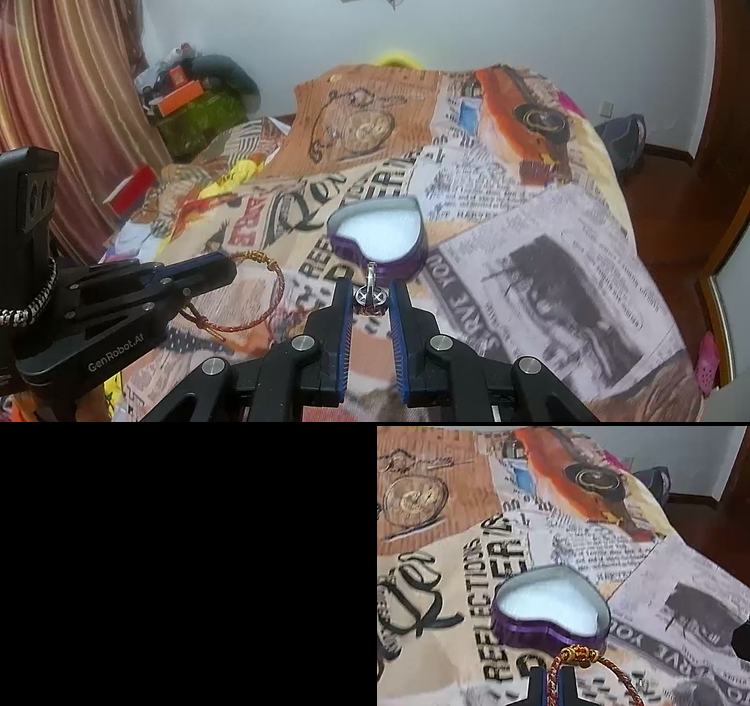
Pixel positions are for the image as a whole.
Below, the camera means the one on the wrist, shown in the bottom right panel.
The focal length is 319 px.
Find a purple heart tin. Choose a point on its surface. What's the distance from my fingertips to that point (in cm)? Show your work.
Where the fingertips would meet: pixel (553, 679), depth: about 13.1 cm
Purple heart tin: pixel (550, 618), depth: about 25.5 cm
Ahead = object depth - fingertip depth = 25.5 - 13.1 = 12.4 cm
Right of the fingertips: about -0.3 cm
Down from the fingertips: about -1.7 cm
Straight-line distance = sqrt(ahead^2 + right^2 + down^2) = sqrt(12.4^2 + (-0.3)^2 + (-1.7)^2) = 12.5 cm
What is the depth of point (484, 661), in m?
0.243
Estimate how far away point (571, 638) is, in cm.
24.9
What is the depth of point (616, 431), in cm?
156.3
